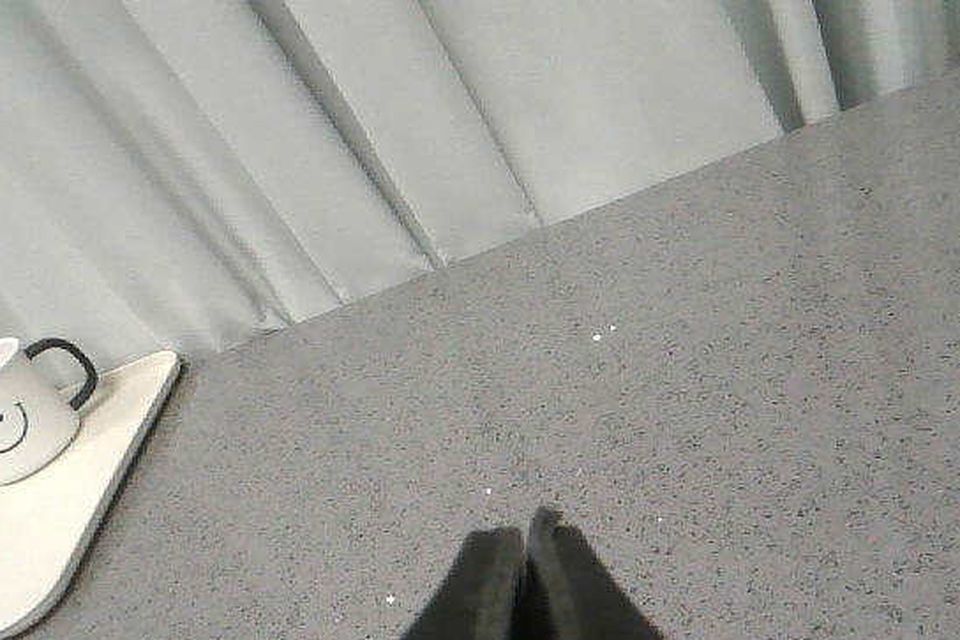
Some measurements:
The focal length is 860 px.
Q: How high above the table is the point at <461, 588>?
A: 22.8 cm
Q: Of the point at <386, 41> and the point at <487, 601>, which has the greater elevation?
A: the point at <487, 601>
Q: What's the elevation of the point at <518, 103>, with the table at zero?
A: 9.6 cm
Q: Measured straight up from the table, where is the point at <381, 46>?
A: 17.9 cm
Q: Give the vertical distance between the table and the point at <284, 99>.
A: 17.3 cm
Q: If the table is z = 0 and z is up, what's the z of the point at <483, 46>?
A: 14.4 cm
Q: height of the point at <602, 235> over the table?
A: 0.0 cm
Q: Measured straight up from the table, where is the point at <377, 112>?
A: 14.0 cm
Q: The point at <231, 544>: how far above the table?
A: 0.0 cm
